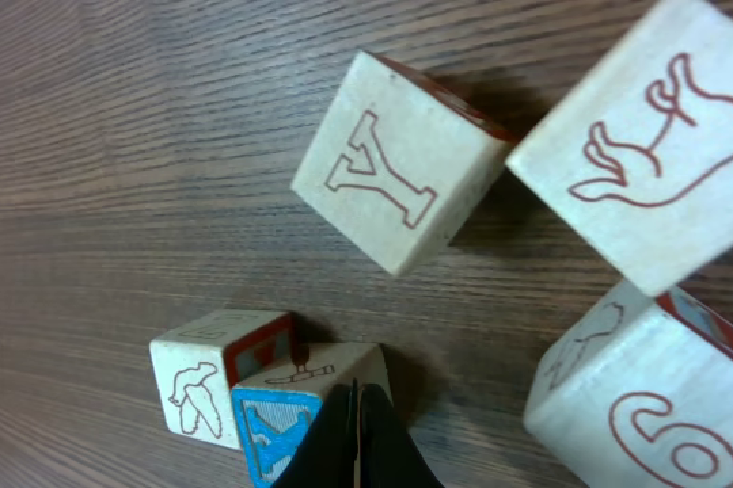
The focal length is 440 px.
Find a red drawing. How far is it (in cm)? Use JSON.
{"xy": [659, 170], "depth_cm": 5.9}
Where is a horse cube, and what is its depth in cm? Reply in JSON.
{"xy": [209, 353], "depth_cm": 11.3}
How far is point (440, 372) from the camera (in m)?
0.115
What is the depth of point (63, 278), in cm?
20.1
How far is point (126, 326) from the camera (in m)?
0.183
